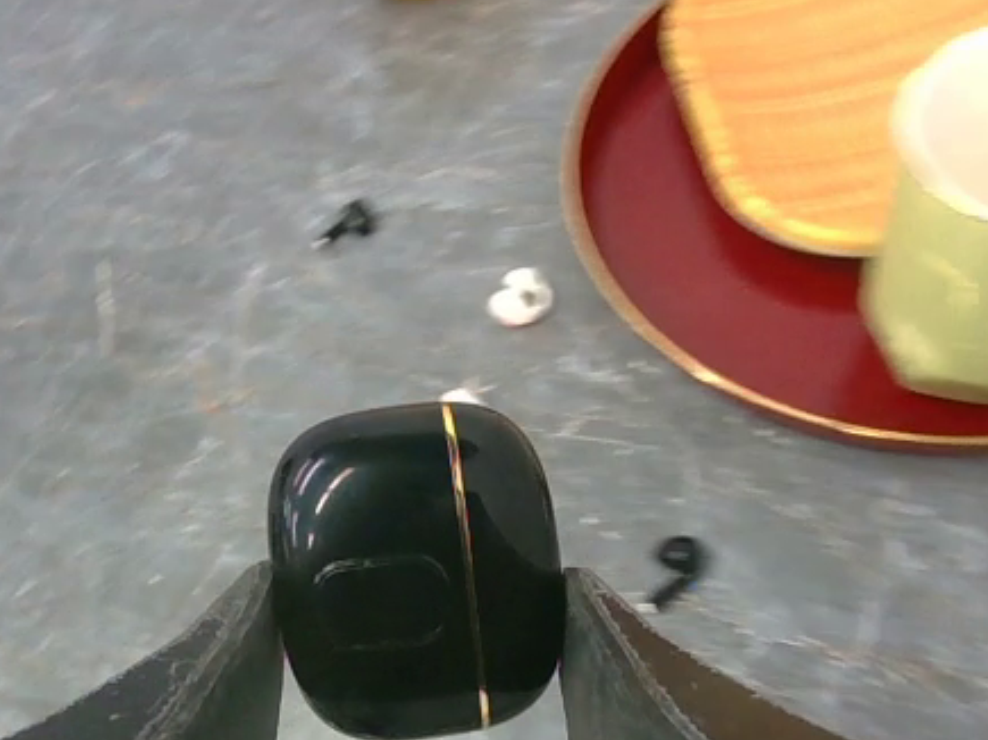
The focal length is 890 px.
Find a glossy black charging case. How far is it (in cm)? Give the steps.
Pixel: (409, 518)
Edges: (394, 409), (437, 733)
Span in the image = sqrt((437 - 394)**2 + (733 - 409)**2) = 327 px
Physical span ~ 5.1 cm
Distance from the camera = focal length * physical span / span in the image = 890 * 5.1 / 327 = 13.9 cm
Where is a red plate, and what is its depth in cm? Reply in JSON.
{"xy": [752, 314], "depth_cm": 37.1}
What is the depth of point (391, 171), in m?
0.470
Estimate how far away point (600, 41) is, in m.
0.476
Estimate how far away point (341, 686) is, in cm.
13.5
